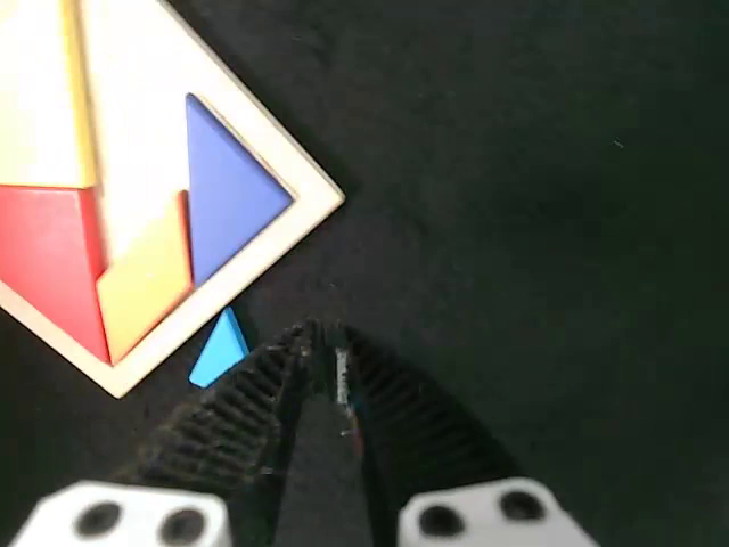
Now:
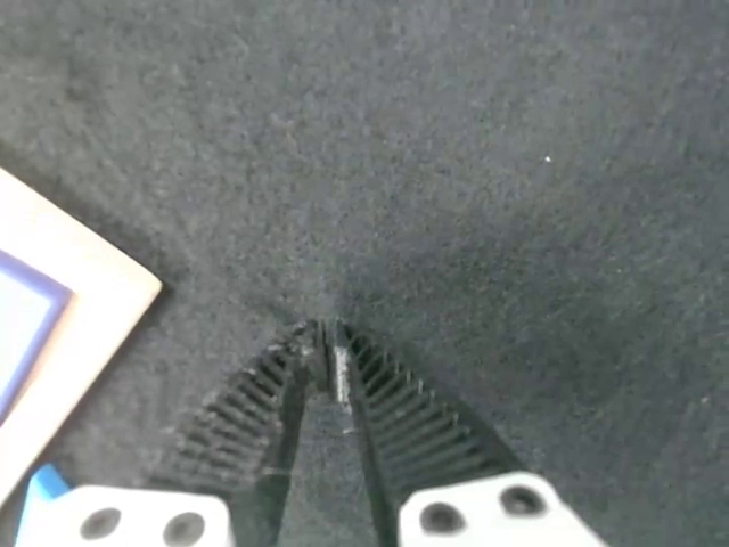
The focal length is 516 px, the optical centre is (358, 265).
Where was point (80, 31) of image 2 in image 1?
[329, 9]
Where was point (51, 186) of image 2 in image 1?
[283, 112]
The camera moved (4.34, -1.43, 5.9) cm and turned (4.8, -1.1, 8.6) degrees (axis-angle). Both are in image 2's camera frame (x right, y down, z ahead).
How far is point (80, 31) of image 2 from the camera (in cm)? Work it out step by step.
Match in image 1: (329, 9)
Lens distortion: small
Without the rotation = (329, 9) rotated by (-4.8, 1.1, -8.6) degrees = (306, 67)
Parallax in x = 306 − 80 = 226 px
Pixels from centre = 306 − 358 = -52 px
Depth = (focal length × move right − pixels from centre × move ahead) ÷ parallax = (516 × 4.34 − (-52) × 5.9) ÷ 226 = (2239.44 − (-306.8)) ÷ 226 = 2546.24 ÷ 226 = 11.3 cm
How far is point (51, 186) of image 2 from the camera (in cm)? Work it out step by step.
Match in image 1: (283, 112)
Lens distortion: small
Without the rotation = (283, 112) rotated by (-4.8, 1.1, -8.6) degrees = (276, 170)
Parallax in x = 276 − 51 = 225 px
Pixels from centre = 276 − 358 = -82 px
Depth = (focal length × move right − pixels from centre × move ahead) ÷ parallax = (516 × 4.34 − (-82) × 5.9) ÷ 225 = (2239.44 − (-483.8)) ÷ 225 = 2723.24 ÷ 225 = 12.1 cm
